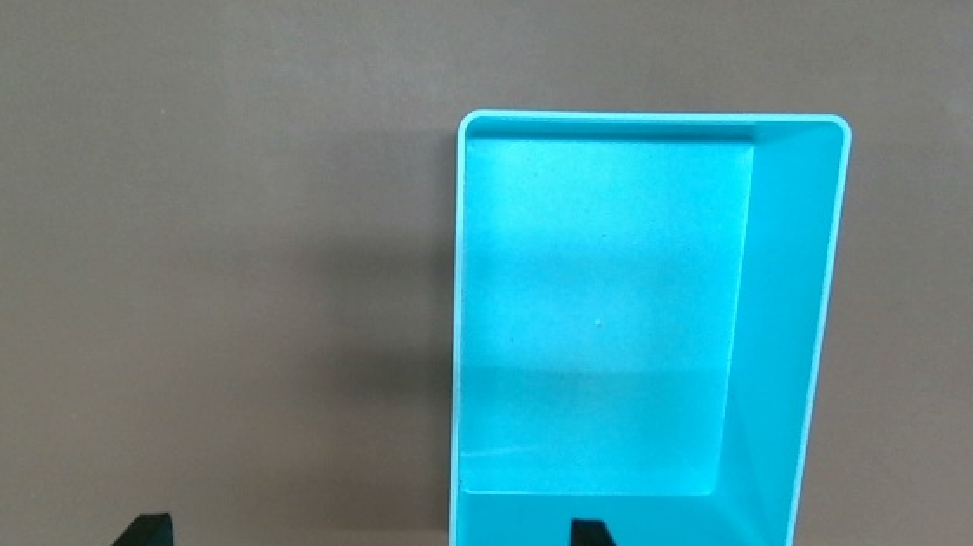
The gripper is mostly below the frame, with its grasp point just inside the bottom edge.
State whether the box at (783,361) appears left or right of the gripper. right
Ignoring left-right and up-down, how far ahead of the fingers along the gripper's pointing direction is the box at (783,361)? 11.6 inches
